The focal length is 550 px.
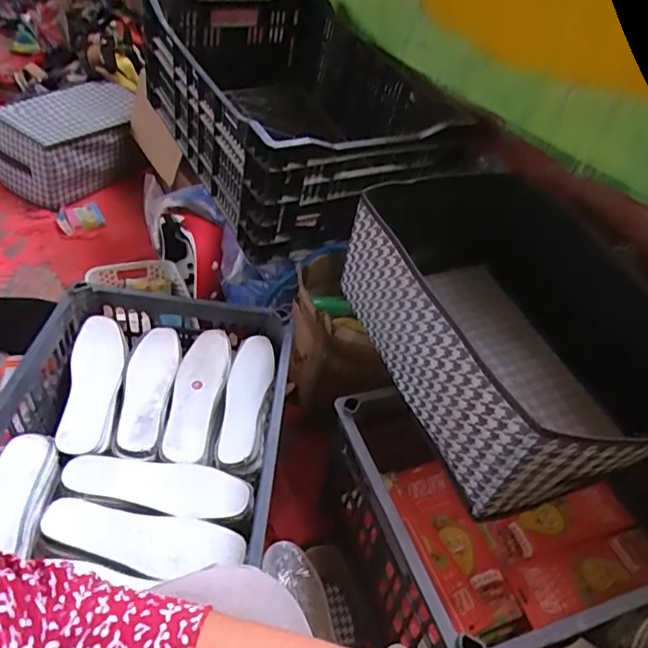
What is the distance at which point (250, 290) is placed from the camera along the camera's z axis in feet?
3.50

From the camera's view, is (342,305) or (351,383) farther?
(342,305)

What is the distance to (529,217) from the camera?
0.88 m

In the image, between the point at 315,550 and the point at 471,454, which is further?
the point at 315,550

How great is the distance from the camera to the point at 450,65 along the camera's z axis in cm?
103.2

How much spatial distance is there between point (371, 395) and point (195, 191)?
645mm

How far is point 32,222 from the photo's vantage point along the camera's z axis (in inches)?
56.86

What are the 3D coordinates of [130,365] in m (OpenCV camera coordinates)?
(-0.286, 0.061, 0.800)

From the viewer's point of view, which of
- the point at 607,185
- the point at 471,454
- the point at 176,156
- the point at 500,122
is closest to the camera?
the point at 471,454

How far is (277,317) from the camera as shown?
0.83 m

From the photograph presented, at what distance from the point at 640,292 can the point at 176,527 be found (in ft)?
2.33

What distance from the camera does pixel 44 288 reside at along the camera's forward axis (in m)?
1.30

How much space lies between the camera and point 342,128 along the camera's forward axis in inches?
47.95

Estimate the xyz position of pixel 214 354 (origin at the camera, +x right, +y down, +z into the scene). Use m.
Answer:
(-0.169, 0.046, 0.840)

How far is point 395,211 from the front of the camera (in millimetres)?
831

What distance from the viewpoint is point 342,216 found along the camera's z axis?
3.055ft

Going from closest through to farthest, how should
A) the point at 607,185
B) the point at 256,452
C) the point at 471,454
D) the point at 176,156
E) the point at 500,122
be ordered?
the point at 471,454, the point at 256,452, the point at 607,185, the point at 500,122, the point at 176,156

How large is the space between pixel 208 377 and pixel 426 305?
13.91 inches

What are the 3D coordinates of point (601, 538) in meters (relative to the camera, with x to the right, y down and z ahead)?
(0.425, 0.329, 0.855)

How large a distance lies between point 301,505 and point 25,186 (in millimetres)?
1257

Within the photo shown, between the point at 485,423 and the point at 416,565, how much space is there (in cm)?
17.8

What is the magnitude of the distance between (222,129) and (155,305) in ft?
1.02
